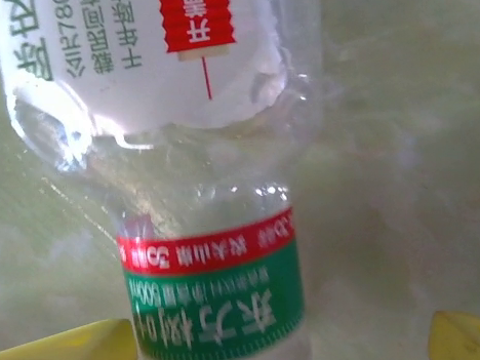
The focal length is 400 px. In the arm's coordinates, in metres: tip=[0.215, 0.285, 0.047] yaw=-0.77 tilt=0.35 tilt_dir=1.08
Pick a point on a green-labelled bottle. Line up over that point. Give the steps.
Green-labelled bottle: pixel (215, 311)
Spot straight below the gripper: (282, 334)
Offset right in the picture ≈ -0.011 m
Offset up in the picture ≈ 0.011 m
Picture right, in the arm's axes = (cos(yaw), sin(yaw)) = (cos(-0.77), sin(-0.77)) = (0.718, -0.696)
Picture up, in the arm's axes = (-sin(yaw), cos(yaw)) = (0.696, 0.718)
Move = offset right × picture right + offset up × picture up = -0.011 × (0.718, -0.696) + 0.011 × (0.696, 0.718) = (0.000, 0.016) m
Target = tip + move = (0.215, 0.285) + (0.000, 0.016) = (0.215, 0.301) m
Length of the move = √(0.000² + 0.016²) = 0.016 m
Lined up already (within 0.02 m)? 0.016 < 0.02, so yes
